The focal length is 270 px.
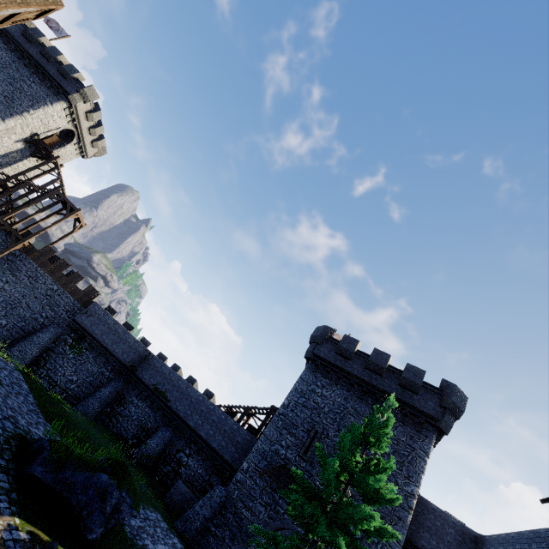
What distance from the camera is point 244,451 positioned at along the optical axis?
22.1 meters

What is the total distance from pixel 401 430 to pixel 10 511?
19688mm

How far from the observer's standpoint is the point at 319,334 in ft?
77.7

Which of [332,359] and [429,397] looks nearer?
[429,397]

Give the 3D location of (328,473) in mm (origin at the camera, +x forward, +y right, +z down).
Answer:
(10023, 1958, 7251)

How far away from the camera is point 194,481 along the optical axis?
21.7 metres

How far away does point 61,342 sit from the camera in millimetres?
27844

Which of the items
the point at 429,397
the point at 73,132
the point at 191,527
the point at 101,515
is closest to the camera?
the point at 101,515

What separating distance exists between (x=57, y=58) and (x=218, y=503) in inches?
1835

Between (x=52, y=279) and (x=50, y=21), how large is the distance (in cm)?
3244

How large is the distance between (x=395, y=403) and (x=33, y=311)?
33.4m

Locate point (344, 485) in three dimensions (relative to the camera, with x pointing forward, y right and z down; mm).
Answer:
(10992, 2800, 8433)

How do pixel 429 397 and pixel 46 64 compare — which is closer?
pixel 429 397

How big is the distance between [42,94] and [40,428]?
116ft

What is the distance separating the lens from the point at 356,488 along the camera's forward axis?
33.6ft

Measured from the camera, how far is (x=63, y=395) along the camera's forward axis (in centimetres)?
2677

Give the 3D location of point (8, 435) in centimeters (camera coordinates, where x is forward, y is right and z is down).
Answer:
(1001, -971, 586)

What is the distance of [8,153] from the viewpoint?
30.8 metres

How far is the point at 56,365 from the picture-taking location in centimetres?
2717

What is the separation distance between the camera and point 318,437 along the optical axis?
62.3 feet

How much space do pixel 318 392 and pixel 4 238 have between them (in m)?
34.3

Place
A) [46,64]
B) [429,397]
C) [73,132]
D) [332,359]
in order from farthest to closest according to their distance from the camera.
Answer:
[73,132]
[46,64]
[332,359]
[429,397]

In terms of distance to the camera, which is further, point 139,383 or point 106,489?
point 139,383
